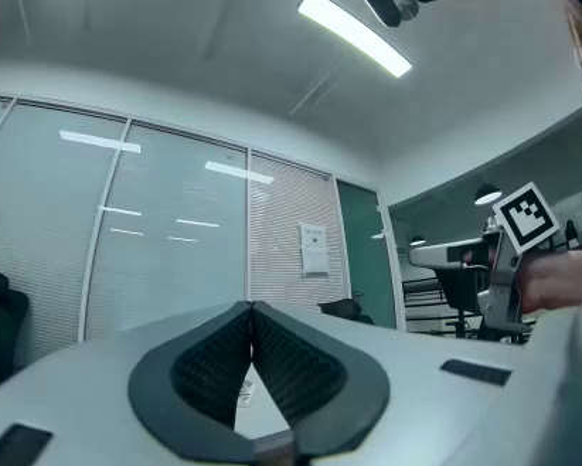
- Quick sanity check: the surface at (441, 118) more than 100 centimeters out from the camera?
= Yes
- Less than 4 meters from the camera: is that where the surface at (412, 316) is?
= Yes
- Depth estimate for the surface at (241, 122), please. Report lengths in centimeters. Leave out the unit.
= 188.8
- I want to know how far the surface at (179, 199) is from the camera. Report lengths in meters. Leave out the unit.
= 1.390
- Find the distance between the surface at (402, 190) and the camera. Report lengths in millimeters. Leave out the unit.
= 2949
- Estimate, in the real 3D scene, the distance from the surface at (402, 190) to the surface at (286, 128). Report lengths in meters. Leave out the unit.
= 1.887
